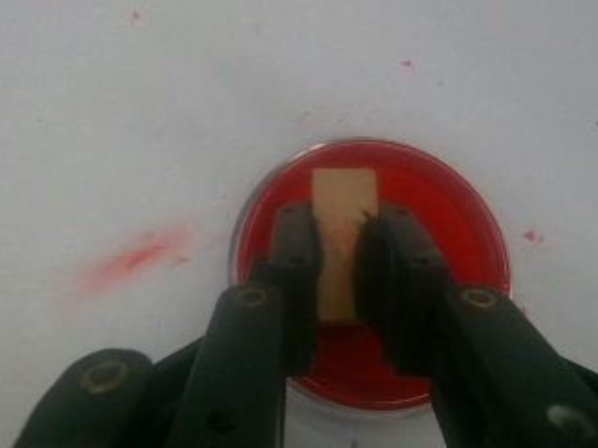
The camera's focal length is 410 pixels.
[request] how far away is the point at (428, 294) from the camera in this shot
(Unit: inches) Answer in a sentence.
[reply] The camera sees the point at (428, 294) at a depth of 2.9 in.
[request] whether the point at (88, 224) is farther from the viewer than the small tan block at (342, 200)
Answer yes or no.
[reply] yes
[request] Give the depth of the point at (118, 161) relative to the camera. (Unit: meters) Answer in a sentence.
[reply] The camera sees the point at (118, 161) at a depth of 0.132 m.
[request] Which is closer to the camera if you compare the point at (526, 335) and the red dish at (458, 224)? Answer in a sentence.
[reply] Depth-wise, of the point at (526, 335) and the red dish at (458, 224), the nearer is the point at (526, 335).
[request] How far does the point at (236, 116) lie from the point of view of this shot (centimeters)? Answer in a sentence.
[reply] The range from the camera to the point at (236, 116) is 13.9 cm.
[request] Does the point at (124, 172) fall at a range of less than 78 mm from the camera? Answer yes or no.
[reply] no
